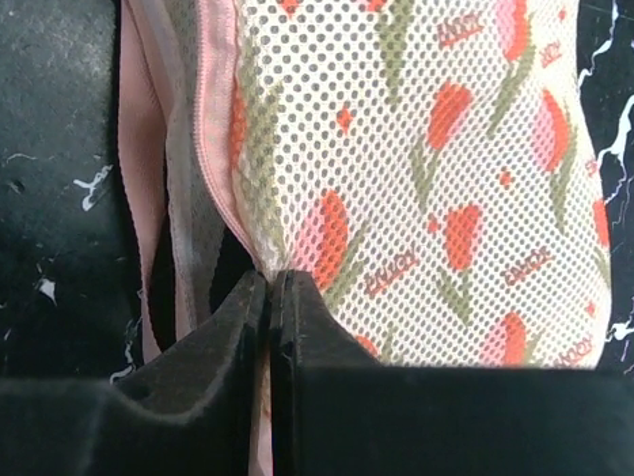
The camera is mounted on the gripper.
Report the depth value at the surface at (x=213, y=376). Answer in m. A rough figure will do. 0.08 m.
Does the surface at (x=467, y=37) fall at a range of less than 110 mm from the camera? No.
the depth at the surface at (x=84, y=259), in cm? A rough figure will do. 18 cm.
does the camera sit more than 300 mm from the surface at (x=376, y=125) No.
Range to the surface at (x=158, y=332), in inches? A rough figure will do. 8 in.
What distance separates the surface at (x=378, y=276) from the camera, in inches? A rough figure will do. 7 in.
